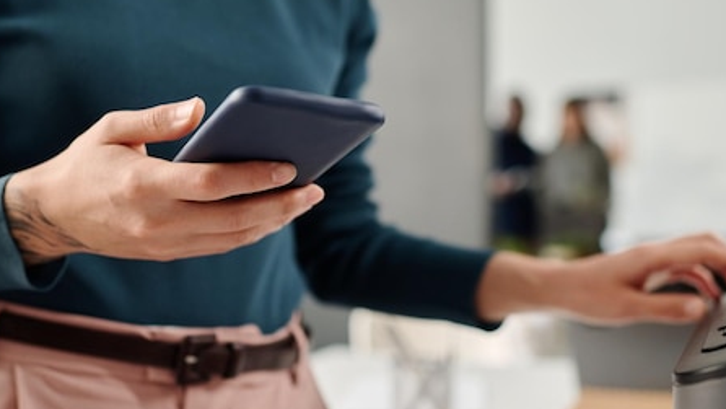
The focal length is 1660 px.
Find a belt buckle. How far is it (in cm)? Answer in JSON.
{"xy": [204, 364], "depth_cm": 124.5}
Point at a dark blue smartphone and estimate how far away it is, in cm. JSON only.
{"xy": [284, 129], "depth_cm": 93.8}
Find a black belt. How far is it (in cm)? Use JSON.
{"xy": [132, 347], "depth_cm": 122.0}
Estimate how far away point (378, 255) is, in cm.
147.3
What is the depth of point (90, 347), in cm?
121.2
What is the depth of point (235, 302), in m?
1.283
